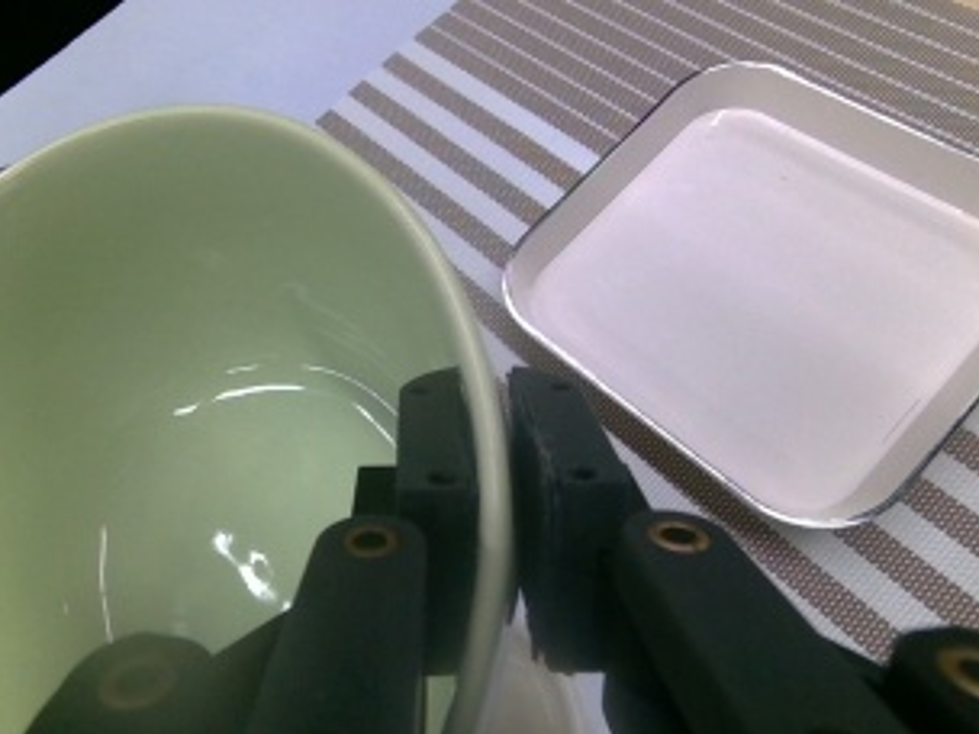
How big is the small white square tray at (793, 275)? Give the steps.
Physical size ~ 15.4 cm
Edges: (630, 135), (972, 408)
Size in pixels = sqrt((972 - 630)**2 + (408 - 135)**2) = 438 px
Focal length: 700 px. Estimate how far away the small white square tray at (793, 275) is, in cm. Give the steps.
Distance = focal length * physical size / size in pixels = 700 * 15.4 / 438 = 24.6 cm
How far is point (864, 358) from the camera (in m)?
0.241
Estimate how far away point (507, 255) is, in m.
0.290
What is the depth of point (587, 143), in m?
0.304
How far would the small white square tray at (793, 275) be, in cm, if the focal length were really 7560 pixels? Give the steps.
Distance = focal length * physical size / size in pixels = 7560 * 15.4 / 438 = 265.8 cm
